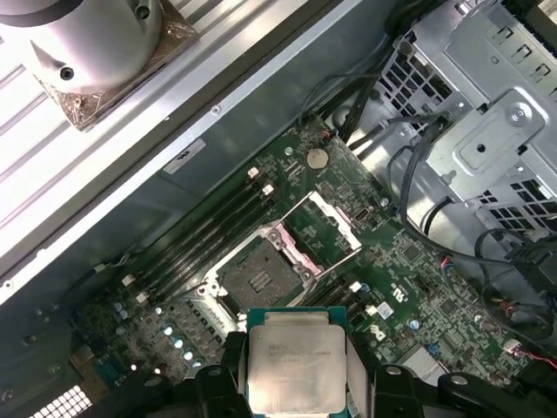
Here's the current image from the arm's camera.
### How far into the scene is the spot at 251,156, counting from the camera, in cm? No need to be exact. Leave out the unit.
32

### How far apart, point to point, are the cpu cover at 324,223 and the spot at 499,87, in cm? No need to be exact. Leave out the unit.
17

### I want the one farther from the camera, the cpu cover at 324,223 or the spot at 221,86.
cpu cover at 324,223

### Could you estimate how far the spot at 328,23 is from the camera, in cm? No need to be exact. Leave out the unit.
18

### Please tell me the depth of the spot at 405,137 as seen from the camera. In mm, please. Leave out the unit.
338

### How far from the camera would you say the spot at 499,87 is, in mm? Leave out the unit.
245

